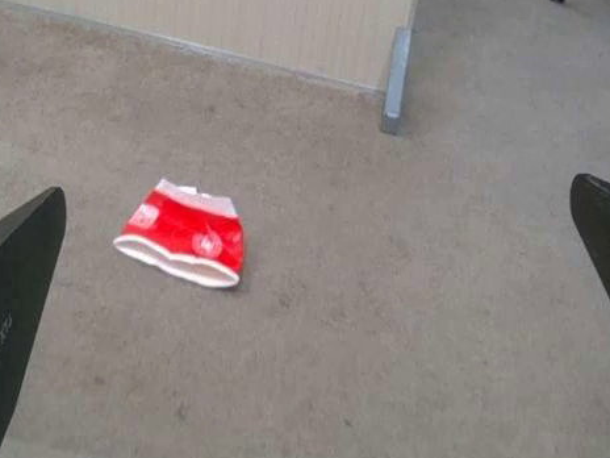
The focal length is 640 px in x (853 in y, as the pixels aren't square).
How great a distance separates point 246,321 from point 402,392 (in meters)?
0.19

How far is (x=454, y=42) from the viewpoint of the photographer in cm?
159.6

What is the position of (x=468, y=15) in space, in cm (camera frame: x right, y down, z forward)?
(45.0, -44.1, 177.2)

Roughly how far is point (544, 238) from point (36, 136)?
0.81m

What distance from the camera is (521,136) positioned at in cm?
128.4

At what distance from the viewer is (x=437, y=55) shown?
4.967ft

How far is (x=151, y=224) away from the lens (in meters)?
0.84

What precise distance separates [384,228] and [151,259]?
352mm

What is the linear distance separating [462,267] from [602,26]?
1283 millimetres

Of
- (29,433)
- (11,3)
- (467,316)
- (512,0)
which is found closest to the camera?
(29,433)

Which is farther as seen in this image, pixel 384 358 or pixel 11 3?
pixel 11 3

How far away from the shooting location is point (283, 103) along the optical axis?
1.19 meters

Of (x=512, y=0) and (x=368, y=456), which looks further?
(x=512, y=0)

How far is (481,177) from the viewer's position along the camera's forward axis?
1140mm

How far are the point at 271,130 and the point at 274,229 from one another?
231 millimetres

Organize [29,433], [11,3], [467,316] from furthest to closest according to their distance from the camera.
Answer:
[11,3]
[467,316]
[29,433]

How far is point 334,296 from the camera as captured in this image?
0.84 metres

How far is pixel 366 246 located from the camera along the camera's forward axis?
0.93 meters

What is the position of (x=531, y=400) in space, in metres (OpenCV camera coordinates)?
(0.267, 0.151, 0.776)

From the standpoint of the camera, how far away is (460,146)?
1208mm

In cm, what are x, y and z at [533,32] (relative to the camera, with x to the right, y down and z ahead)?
(62.8, -40.7, 178.5)

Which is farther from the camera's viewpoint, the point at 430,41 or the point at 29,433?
the point at 430,41

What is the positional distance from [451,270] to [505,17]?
1074mm
